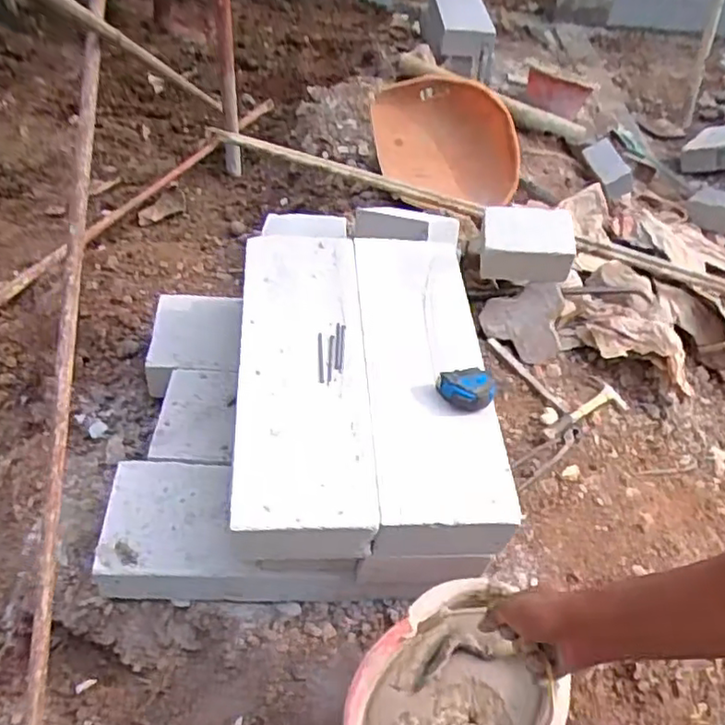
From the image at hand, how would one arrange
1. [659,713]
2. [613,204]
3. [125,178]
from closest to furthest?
[659,713], [125,178], [613,204]

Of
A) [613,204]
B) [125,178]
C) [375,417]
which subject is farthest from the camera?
[613,204]

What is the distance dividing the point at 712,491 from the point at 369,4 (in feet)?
6.749

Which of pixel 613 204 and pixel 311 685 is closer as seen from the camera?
pixel 311 685

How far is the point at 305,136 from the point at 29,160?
2.398 feet

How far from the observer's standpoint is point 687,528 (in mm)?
1336

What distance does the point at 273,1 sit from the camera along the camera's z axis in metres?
2.230

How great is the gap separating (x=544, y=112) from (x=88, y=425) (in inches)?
71.38

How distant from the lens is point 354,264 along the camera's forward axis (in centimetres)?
113.8

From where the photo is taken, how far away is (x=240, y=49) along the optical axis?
2.284m

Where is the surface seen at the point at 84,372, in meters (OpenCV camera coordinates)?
(-0.555, 0.019, 1.307)

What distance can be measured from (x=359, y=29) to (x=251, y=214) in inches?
36.84

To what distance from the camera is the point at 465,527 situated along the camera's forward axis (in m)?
0.873

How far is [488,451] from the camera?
0.953 m

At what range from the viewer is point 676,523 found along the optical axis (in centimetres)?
133.1

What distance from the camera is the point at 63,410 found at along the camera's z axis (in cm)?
83.2

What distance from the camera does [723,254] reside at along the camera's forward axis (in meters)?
2.296

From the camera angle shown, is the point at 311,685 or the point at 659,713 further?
the point at 659,713

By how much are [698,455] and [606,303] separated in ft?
1.354

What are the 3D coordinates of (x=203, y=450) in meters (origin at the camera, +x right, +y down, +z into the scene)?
(-0.265, 0.147, 1.090)

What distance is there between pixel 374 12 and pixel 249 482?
2199 millimetres

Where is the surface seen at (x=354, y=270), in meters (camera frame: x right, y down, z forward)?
(-0.014, -0.159, 1.135)

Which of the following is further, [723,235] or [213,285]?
[723,235]
